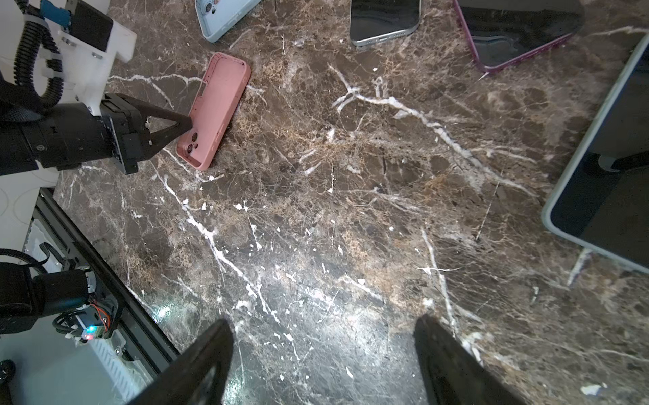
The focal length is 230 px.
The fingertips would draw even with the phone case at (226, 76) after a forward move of 29.5 cm.
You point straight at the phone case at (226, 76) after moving 13.3 cm left and 9.0 cm up.
